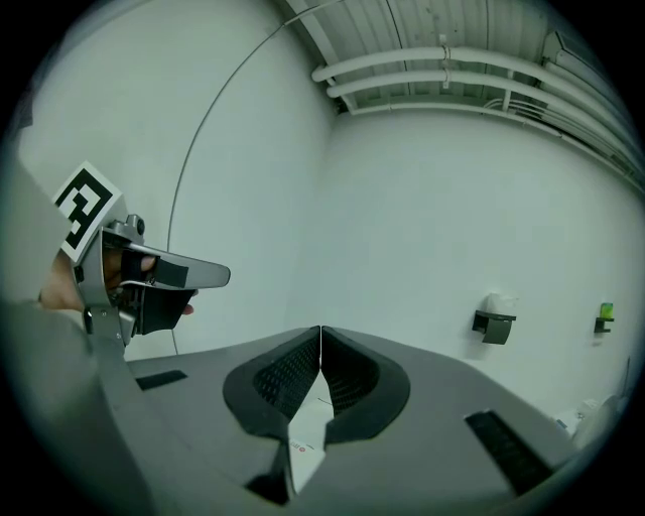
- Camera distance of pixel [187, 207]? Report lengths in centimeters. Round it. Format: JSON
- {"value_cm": 39}
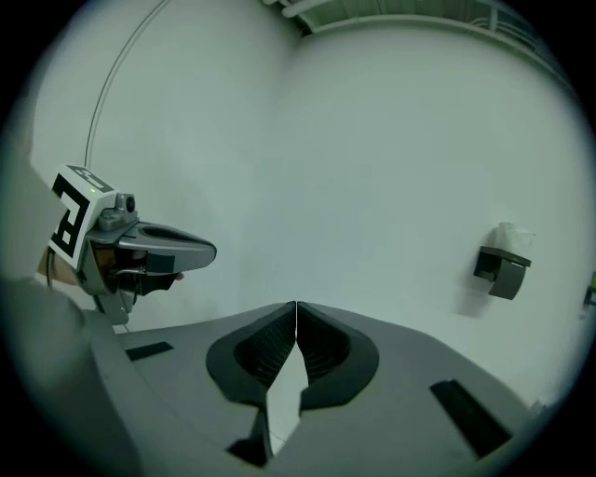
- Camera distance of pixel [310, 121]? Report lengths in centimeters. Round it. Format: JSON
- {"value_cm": 56}
